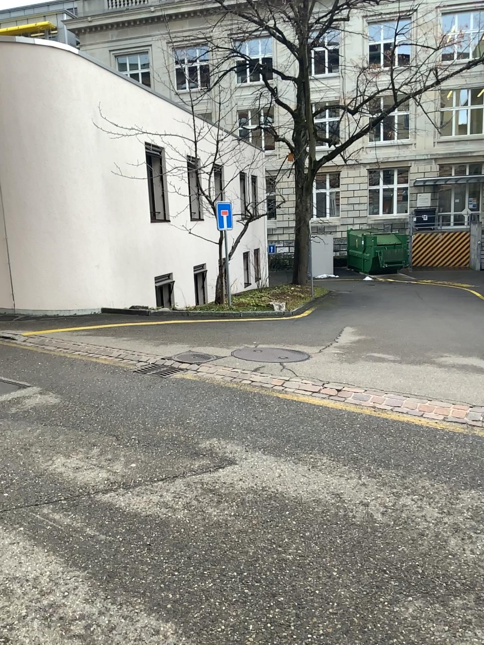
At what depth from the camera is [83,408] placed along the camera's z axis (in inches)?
176

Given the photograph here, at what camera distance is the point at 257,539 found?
105 inches

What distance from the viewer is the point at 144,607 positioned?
2.20m

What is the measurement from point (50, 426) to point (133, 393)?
3.18 feet

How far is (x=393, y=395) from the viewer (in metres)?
4.83

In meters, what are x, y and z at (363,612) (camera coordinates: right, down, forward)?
(0.50, 1.21, 2.19)

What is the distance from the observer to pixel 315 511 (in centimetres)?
293

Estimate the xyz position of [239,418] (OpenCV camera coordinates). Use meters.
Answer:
(-0.01, 0.83, 4.32)

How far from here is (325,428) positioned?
13.5 feet

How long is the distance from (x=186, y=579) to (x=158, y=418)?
2.01m

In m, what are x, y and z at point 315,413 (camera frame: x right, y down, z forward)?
(0.61, 0.81, 4.43)

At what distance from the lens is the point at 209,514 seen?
2.89 m

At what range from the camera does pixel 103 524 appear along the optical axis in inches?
110

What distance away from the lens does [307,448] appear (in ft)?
12.3

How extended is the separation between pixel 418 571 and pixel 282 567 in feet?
2.01

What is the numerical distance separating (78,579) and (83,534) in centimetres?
35

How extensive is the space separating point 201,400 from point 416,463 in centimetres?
196
